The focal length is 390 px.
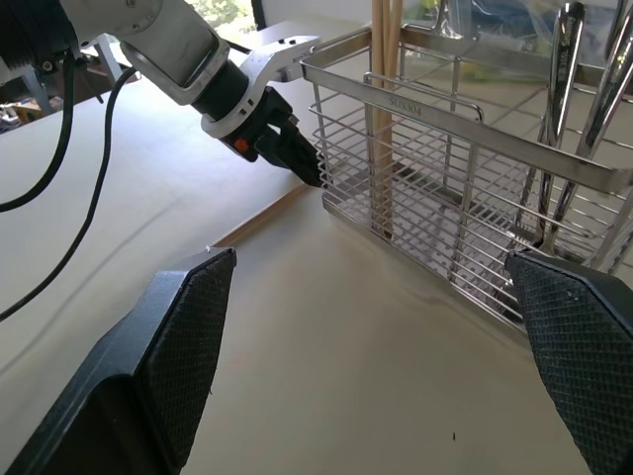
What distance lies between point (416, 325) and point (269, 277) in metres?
0.120

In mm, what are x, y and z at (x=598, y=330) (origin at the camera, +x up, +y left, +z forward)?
(-16, -50, 67)

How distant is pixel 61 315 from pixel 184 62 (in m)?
0.223

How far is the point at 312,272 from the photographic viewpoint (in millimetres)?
311

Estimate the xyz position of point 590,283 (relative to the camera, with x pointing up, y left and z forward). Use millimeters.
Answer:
(-9, -52, 72)

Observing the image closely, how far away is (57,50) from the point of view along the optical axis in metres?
0.233

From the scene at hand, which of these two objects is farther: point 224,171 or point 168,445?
point 224,171

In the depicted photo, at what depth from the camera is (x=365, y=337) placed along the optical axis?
0.851ft

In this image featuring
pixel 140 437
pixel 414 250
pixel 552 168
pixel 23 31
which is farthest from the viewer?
pixel 414 250

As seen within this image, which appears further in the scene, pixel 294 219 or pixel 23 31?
pixel 294 219

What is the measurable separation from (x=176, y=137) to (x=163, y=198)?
14.2 cm

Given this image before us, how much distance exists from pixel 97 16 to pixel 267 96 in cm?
13.9

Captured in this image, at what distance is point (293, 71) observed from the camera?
34.8 centimetres

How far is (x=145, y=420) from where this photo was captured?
6.0 centimetres

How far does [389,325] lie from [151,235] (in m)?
0.243

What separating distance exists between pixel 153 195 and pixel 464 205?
33.3cm

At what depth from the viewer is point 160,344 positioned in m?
0.062

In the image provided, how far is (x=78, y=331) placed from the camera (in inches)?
11.78

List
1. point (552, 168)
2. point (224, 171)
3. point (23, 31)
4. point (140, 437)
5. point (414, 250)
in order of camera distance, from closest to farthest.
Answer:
point (140, 437)
point (552, 168)
point (23, 31)
point (414, 250)
point (224, 171)

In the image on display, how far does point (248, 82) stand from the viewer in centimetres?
32.9

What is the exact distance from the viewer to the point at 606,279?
2.91 inches

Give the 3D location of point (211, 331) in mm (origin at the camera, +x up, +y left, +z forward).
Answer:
(-20, 22, 83)

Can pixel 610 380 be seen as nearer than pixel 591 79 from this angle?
Yes
